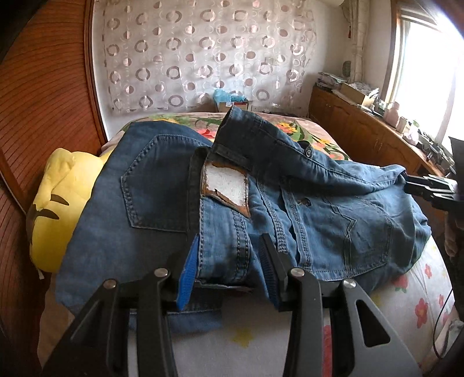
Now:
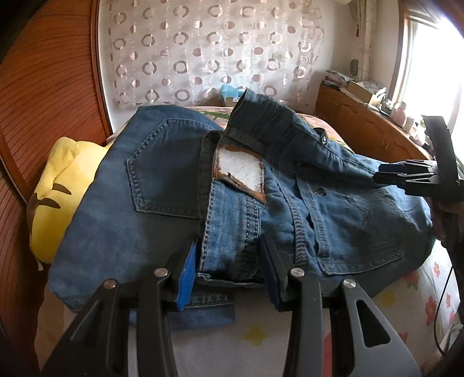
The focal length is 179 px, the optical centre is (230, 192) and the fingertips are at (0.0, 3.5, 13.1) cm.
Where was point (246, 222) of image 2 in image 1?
[236, 232]
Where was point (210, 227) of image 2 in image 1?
[204, 237]
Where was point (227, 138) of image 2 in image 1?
[214, 154]
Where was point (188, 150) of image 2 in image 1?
[178, 166]
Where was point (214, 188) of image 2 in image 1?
[203, 203]
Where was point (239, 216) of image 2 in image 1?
[229, 227]
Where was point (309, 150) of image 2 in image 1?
[293, 164]
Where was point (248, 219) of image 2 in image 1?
[237, 229]
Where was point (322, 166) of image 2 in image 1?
[307, 179]
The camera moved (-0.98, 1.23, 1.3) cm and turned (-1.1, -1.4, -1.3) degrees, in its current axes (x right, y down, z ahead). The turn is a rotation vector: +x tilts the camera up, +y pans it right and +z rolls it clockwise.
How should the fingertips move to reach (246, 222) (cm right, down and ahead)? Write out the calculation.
Same point in image 1: (236, 232)
Lens distortion: small
Without the rotation = (236, 232) rotated by (1.1, 1.4, 1.3) degrees = (239, 229)
Parallax in x = 239 - 246 = -7 px, too small to triangulate
Estimated depth ≈ 12.7 cm
Right of the camera = (x - centre x) · depth / focal length = (246 - 230) · 12.7 / 179 = 1.1 cm
Down from the camera = (y - centre y) · depth / focal length = (222 - 192) · 12.7 / 179 = 2.1 cm
From the fingertips = (right, down, depth) - fingertips = (1.1, 2.1, 12.7) - (0.0, 3.5, 13.1) = (1.1, -1.4, -0.4) cm
Between the fingers? maybe
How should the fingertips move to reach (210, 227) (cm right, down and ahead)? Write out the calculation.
Same point in image 1: (204, 237)
Lens distortion: too large to triangulate
Estimated depth ≈ 11.5 cm
Right of the camera = (x - centre x) · depth / focal length = (210 - 230) · 11.5 / 179 = -1.3 cm
Down from the camera = (y - centre y) · depth / focal length = (227 - 192) · 11.5 / 179 = 2.2 cm
From the fingertips = (right, down, depth) - fingertips = (-1.3, 2.2, 11.5) - (0.0, 3.5, 13.1) = (-1.3, -1.3, -1.6) cm
Between the fingers? maybe
